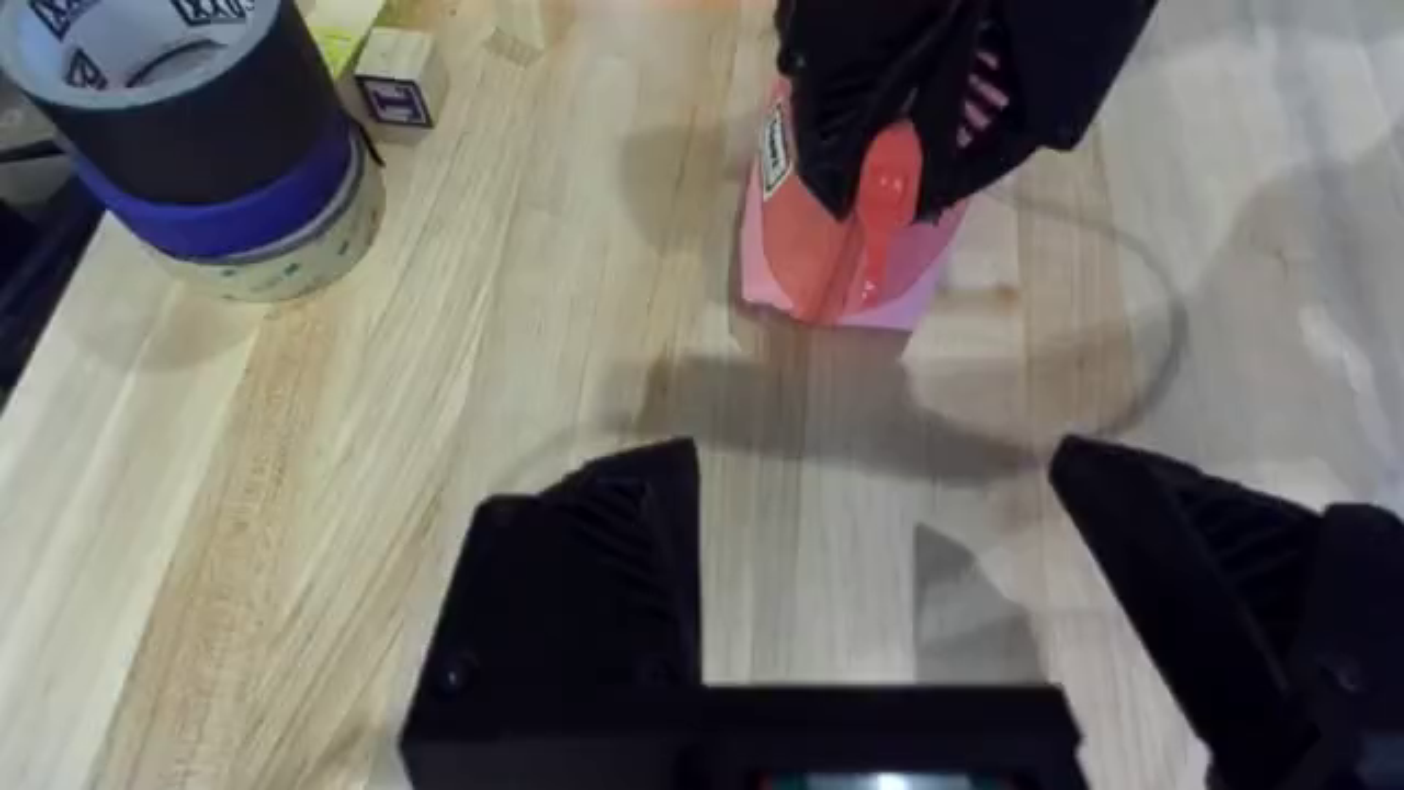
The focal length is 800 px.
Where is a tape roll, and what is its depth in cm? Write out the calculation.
Location: (286, 271)
Endpoints: (201, 291), (382, 184)
Apparent size = √((382 - 201)² + (291 - 184)²) = 210 px
Actual size ≈ 8.6 cm
Distance = focal length · actual size / apparent size = 800 · 8.6 / 210 = 32.8 cm
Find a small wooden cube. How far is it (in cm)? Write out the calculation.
Location: (402, 75)
Endpoints: (358, 84), (446, 84)
Apparent size = 446 - 358 = 88 px
Actual size ≈ 3.9 cm
Distance = focal length · actual size / apparent size = 800 · 3.9 / 88 = 35.5 cm
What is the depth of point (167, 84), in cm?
25.7
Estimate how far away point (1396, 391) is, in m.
0.34
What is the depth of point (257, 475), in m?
0.31
